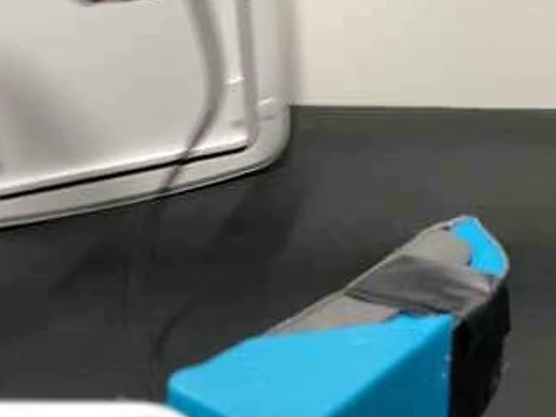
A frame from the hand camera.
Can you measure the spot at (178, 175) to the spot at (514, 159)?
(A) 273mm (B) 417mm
A

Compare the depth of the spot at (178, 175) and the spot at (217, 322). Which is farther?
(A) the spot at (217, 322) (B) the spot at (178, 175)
B

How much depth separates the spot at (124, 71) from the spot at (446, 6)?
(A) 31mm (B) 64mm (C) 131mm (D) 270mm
C

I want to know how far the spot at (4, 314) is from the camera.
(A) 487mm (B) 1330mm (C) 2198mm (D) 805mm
A

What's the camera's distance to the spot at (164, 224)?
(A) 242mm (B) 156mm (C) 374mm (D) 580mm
D

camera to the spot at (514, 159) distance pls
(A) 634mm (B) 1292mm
A

